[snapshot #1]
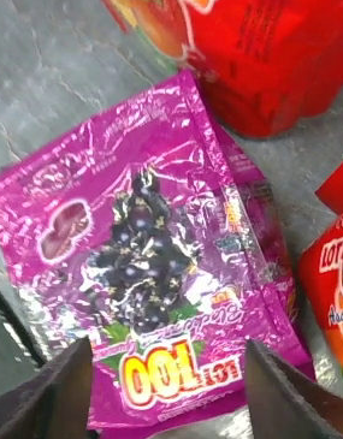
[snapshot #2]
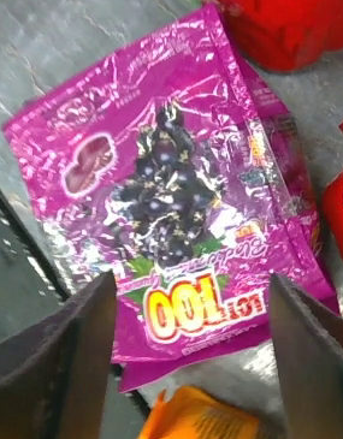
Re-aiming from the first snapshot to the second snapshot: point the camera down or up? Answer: down
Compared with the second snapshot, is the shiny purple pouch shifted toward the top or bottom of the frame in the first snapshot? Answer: bottom
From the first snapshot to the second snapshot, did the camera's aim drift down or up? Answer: down
